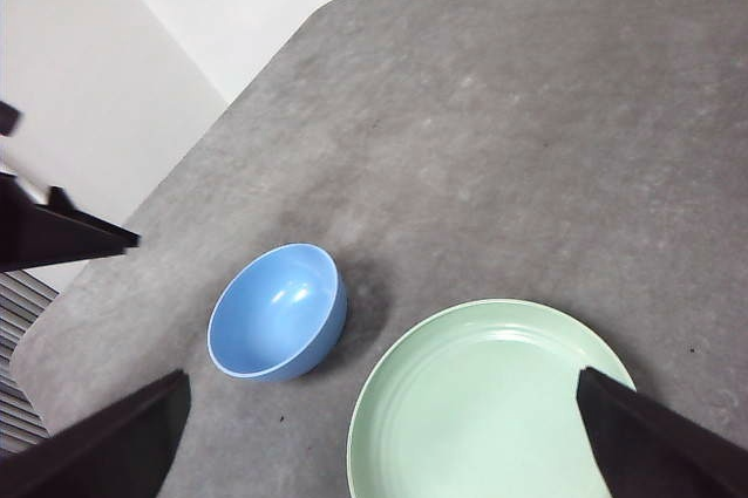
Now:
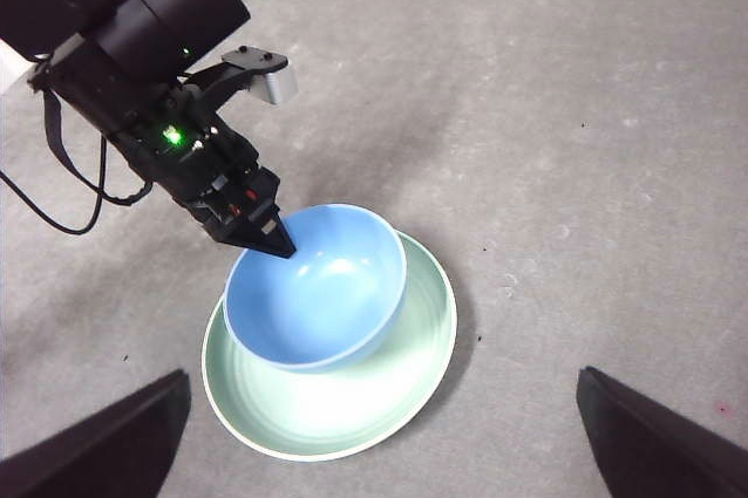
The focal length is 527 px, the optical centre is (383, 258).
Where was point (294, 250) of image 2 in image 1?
moved
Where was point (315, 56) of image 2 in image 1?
[490, 90]
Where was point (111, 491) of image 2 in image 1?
on the gripper
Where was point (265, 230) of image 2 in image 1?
moved
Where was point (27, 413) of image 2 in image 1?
[197, 460]
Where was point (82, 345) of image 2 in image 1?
[247, 397]
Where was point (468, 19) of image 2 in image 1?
[680, 35]
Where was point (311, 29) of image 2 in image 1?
[487, 58]
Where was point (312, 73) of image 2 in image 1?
[485, 109]
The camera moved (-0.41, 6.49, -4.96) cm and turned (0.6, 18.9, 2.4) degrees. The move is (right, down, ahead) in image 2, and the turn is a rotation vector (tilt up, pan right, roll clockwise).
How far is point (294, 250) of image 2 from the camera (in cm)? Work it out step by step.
Match in image 1: it moved, so can't triangulate
Estimated depth ≈ 41.3 cm
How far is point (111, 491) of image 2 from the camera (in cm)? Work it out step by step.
Match in image 1: it moves with the camera, so can't triangulate
Estimated depth ≈ 9.4 cm
